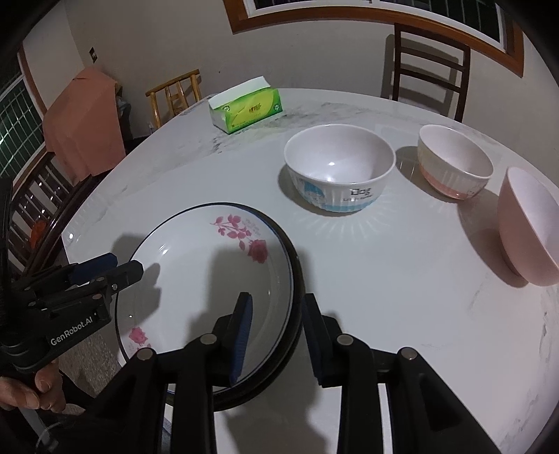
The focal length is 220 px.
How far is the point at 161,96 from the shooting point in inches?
46.79

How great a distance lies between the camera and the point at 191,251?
21.1 centimetres

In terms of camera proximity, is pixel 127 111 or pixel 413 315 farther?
pixel 127 111

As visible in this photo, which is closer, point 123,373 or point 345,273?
point 123,373

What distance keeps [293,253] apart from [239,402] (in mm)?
121

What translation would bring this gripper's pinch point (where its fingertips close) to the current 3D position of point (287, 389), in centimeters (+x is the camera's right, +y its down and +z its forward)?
(0.8, 7.9, 1.0)

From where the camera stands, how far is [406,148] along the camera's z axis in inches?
10.87

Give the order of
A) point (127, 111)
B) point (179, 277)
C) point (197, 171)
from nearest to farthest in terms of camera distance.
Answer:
1. point (179, 277)
2. point (197, 171)
3. point (127, 111)

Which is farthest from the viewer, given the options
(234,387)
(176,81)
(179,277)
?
(176,81)

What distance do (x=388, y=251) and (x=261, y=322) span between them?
136 millimetres

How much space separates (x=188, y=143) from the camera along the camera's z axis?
1.351 ft

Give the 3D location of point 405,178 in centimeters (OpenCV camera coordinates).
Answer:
(17.3, -8.5, 24.0)

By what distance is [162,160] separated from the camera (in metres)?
0.392

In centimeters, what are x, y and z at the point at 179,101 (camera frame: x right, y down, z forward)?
(-66.1, -95.9, 113.1)

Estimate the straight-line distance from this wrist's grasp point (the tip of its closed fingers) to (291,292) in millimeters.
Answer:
16

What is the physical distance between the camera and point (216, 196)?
279mm

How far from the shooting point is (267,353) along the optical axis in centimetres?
12.2

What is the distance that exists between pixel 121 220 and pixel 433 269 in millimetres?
450

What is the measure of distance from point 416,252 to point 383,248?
0.122ft

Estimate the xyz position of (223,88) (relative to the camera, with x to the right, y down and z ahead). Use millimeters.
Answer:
(-347, -1007, 1112)

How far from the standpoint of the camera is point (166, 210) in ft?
0.945

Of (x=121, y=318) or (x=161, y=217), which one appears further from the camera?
(x=161, y=217)

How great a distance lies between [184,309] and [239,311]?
116 millimetres

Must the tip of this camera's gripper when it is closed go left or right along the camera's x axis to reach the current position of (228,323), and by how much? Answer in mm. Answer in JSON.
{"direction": "left", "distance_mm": 23}

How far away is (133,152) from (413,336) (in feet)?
2.379

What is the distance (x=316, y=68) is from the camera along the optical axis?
0.814 meters

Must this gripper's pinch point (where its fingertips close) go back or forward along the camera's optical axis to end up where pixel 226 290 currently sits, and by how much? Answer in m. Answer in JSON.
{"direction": "forward", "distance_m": 0.063}
